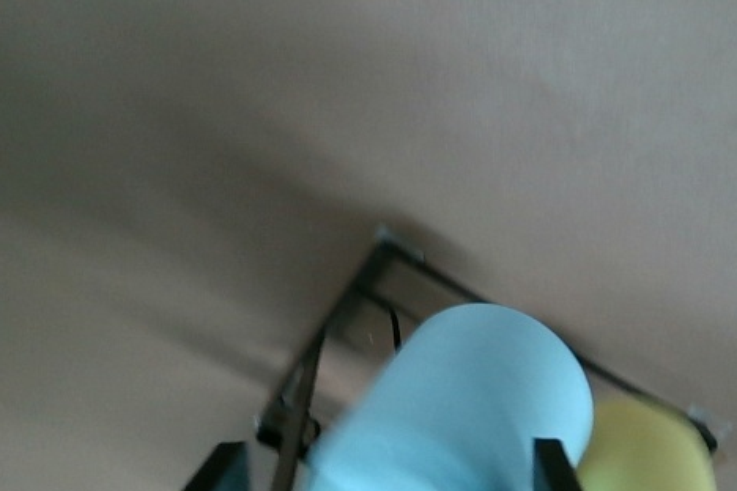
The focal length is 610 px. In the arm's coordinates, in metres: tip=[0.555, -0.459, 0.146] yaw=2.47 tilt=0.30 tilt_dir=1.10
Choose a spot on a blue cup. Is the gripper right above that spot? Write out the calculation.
Blue cup: pixel (451, 469)
Where the gripper would land: (391, 462)
Offset right in the image ~ 0.016 m
Offset up in the image ~ 0.000 m
Image right, in the arm's axes = (cos(yaw), sin(yaw)) = (cos(2.47), sin(2.47)) = (-0.783, 0.622)
Image up, in the arm's axes = (-sin(yaw), cos(yaw)) = (-0.622, -0.783)
Move = offset right * image right + offset up * image up = 0.016 * (-0.783, 0.622) + 0.000 * (-0.622, -0.783) = (-0.013, 0.010) m
New position = tip + move = (0.555, -0.459) + (-0.013, 0.010) = (0.542, -0.449) m
Distance to move = sqrt((-0.013)**2 + 0.010**2) = 0.016 m
Lined up (within 0.02 m)? 0.016 < 0.02, so yes
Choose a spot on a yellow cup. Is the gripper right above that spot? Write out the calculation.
Yellow cup: pixel (646, 469)
Where the gripper would land: (391, 462)
Offset right in the image ~ 0.115 m
Offset up in the image ~ -0.090 m
Image right, in the arm's axes = (cos(yaw), sin(yaw)) = (cos(2.47), sin(2.47)) = (-0.783, 0.622)
Image up, in the arm's axes = (-sin(yaw), cos(yaw)) = (-0.622, -0.783)
Move = offset right * image right + offset up * image up = 0.115 * (-0.783, 0.622) + (-0.090) * (-0.622, -0.783) = (-0.034, 0.142) m
New position = tip + move = (0.555, -0.459) + (-0.034, 0.142) = (0.521, -0.317) m
Distance to move = sqrt((-0.034)**2 + 0.142**2) = 0.146 m
Lined up (within 0.02 m)? 0.146 >= 0.02, so no
